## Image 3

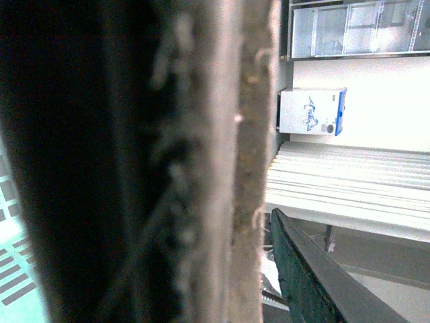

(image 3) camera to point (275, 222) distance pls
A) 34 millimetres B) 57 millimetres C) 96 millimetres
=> C) 96 millimetres
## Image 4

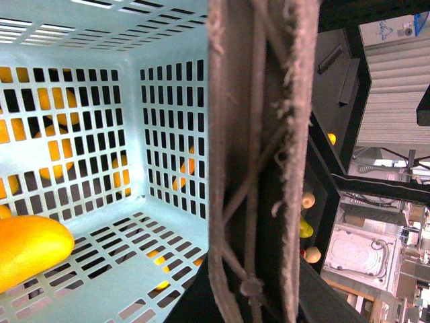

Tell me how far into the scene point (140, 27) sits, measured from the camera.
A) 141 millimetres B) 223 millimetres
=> B) 223 millimetres
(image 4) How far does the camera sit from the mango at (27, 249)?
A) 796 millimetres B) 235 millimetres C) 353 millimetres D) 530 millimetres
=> B) 235 millimetres
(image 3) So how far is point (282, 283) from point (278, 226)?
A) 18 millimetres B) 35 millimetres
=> A) 18 millimetres
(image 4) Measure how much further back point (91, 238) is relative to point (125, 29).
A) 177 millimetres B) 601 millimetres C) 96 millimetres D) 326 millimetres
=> C) 96 millimetres
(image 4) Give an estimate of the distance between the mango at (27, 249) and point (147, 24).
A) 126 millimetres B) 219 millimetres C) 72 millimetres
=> B) 219 millimetres
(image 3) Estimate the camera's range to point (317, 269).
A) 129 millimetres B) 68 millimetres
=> B) 68 millimetres
